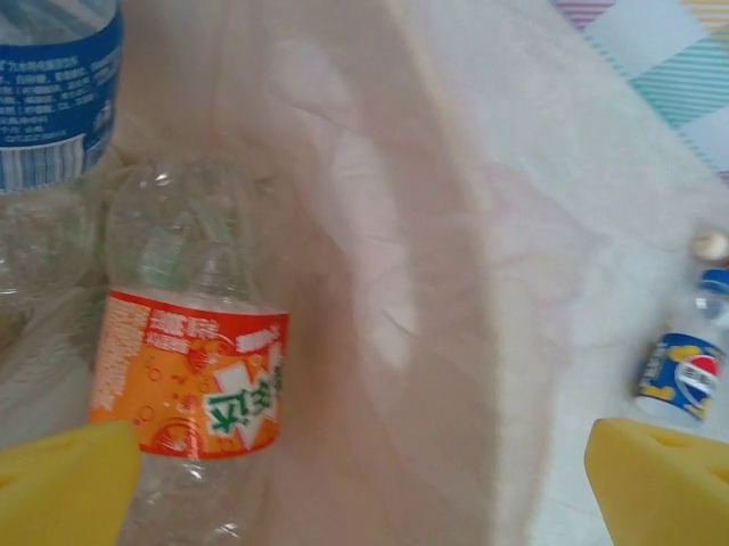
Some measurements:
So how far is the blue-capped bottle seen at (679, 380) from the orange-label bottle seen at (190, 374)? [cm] 47.7 centimeters.
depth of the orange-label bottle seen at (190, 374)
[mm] 123 millimeters.
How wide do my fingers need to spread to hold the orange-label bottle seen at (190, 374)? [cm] 5.4 centimeters.
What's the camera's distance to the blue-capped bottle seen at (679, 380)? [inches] 16.9 inches.
